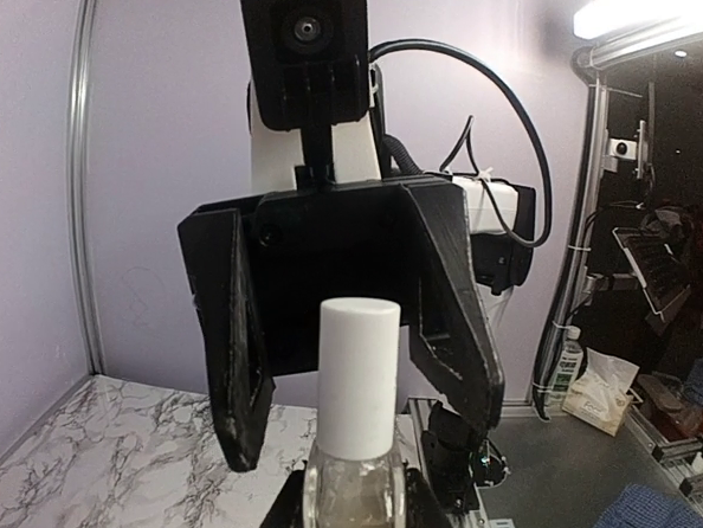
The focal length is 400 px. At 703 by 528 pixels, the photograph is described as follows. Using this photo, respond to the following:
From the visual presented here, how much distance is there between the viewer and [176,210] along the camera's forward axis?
2.338ft

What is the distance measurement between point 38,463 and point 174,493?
260mm

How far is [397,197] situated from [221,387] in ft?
0.274

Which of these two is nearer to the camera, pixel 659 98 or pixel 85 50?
pixel 659 98

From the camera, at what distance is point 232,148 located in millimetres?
682

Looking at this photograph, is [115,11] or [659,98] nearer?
[659,98]

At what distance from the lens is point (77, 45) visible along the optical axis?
0.602m

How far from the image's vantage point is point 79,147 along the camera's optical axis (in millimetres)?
669

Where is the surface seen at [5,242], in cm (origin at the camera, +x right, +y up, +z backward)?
(-60.3, 4.5, -51.5)

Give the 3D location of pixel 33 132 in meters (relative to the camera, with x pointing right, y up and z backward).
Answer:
(-0.584, 0.249, -0.548)

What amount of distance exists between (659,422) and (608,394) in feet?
1.718

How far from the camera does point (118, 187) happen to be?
0.702m

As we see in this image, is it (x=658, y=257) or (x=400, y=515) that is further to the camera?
(x=658, y=257)

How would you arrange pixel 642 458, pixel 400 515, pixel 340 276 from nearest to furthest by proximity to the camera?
pixel 400 515
pixel 340 276
pixel 642 458

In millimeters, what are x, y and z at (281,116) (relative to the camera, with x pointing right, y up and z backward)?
(-24, 50, -129)

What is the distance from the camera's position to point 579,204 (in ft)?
2.243

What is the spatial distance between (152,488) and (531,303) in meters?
0.762

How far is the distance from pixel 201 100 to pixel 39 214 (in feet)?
1.261

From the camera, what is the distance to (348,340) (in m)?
0.072

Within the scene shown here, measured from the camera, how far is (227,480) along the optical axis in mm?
534

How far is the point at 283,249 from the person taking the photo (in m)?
0.137

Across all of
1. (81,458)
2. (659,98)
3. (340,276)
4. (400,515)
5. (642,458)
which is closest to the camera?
(400,515)

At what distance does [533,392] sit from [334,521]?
33.85 inches
